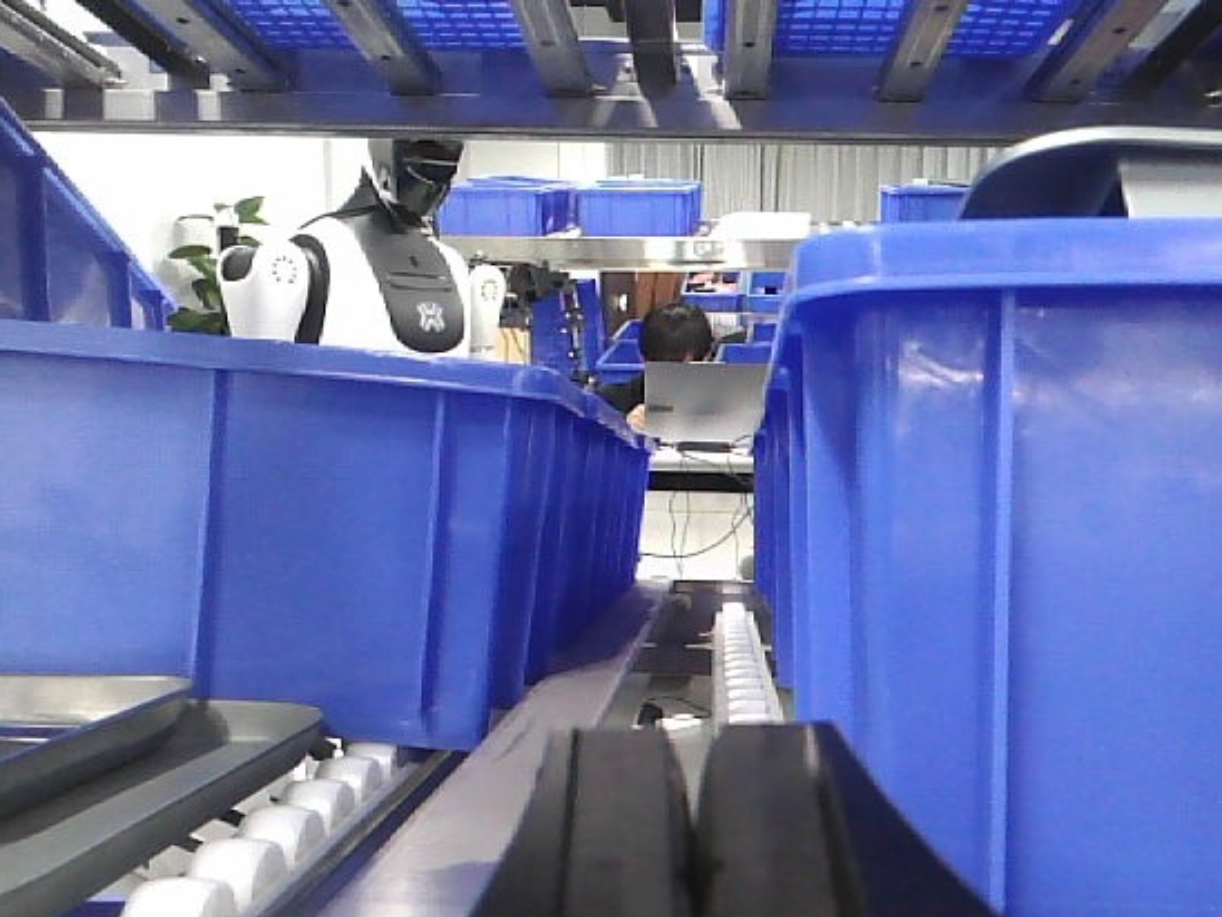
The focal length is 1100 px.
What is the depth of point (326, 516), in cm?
48.3
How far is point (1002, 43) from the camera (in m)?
0.899
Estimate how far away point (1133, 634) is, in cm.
24.1
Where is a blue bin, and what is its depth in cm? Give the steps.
Pixel: (246, 518)
Endpoints: (275, 698), (308, 348)
Apparent span = √((308 - 275)² + (698 - 348)²) = 352 px
Real span ≈ 15.5 cm
Distance from the camera = focal length · real span / apparent span = 1100 · 15.5 / 352 = 48.4 cm
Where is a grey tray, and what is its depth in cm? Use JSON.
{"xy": [88, 737], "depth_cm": 38.3}
